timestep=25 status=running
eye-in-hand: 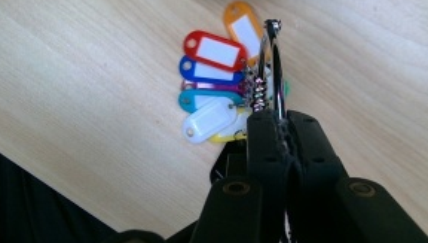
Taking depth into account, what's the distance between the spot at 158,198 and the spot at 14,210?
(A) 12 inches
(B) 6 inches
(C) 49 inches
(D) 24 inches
B
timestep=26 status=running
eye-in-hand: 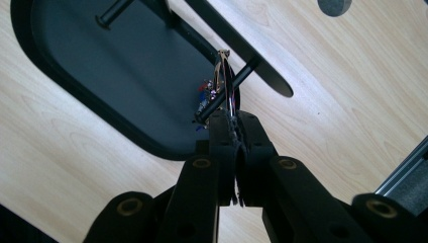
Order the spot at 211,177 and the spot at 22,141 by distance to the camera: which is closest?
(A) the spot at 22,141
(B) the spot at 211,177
B
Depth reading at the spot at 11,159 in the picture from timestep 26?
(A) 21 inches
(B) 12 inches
B
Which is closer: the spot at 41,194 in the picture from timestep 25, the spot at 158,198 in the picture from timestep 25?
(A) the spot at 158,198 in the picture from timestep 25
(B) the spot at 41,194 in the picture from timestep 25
A
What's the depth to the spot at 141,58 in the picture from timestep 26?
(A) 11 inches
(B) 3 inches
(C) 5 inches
A
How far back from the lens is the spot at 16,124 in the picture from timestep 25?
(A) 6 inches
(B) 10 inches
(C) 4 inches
B
